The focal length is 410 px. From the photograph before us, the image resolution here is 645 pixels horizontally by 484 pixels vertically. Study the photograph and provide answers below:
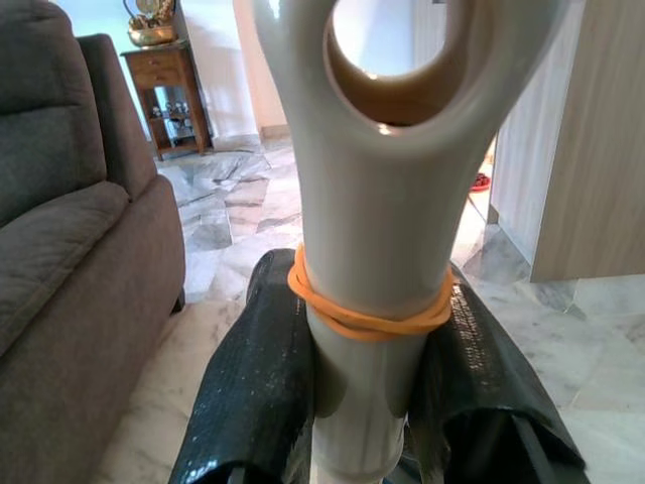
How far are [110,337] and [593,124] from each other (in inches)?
48.81

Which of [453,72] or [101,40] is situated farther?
[101,40]

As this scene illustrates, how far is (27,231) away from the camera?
32.02 inches

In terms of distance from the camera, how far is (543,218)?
116.9 cm

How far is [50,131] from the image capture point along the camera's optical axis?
0.877 metres

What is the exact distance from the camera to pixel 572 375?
3.225ft

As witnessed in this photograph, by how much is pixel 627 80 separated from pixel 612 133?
0.127 metres

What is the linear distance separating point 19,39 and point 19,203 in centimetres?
33.2

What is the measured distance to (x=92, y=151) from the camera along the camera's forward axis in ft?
3.055

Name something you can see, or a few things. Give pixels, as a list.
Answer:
- orange rubber band (388, 326)

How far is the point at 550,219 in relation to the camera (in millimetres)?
1168

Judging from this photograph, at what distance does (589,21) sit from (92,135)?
3.746 ft

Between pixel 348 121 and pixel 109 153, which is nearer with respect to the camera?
pixel 348 121

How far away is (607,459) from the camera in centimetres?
82.3

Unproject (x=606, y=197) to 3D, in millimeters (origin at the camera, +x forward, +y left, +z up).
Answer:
(1128, -766, 117)

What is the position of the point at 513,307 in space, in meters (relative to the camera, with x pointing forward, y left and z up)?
(1.205, -0.546, -0.197)

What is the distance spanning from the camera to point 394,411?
0.076 meters
